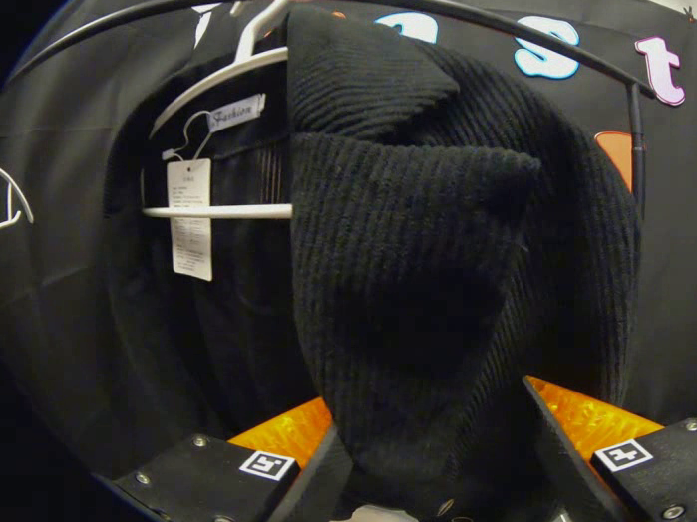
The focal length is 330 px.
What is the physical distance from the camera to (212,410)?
246mm

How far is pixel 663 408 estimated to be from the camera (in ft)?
2.090

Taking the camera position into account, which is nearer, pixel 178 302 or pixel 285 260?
pixel 285 260

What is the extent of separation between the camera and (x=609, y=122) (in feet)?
1.800

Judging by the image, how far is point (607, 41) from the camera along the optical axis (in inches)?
17.98

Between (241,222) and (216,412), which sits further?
(216,412)

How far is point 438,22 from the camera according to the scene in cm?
64.3

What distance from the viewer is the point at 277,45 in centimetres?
13.7

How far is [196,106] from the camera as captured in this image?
180mm

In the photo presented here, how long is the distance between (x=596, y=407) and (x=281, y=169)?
18.6 cm

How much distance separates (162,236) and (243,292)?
105 millimetres

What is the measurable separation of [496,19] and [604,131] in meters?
0.706

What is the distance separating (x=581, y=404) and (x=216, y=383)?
0.869 feet

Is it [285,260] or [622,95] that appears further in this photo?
[622,95]

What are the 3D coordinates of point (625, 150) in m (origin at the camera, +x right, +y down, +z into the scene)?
(0.726, -0.334, 0.556)

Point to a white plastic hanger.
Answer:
[253, 60]

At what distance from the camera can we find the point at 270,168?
0.162 m

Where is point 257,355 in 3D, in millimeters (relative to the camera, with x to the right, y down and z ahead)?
(-64, 71, 200)
